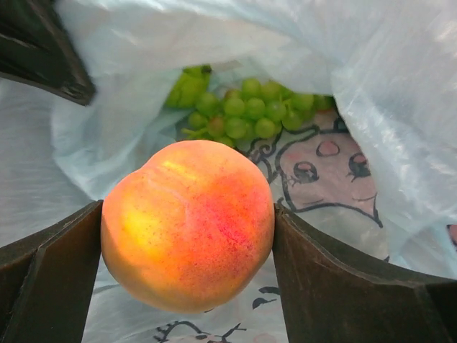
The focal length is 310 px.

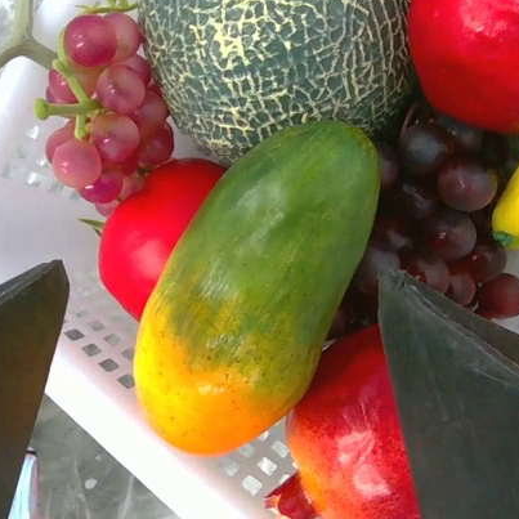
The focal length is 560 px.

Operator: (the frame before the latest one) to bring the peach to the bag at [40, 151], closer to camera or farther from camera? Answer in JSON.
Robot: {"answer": "farther"}
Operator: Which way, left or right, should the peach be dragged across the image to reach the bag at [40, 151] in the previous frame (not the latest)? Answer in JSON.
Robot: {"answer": "left"}
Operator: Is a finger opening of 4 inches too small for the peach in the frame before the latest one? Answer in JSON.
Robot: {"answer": false}
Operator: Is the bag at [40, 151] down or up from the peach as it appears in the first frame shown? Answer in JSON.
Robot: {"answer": "up"}
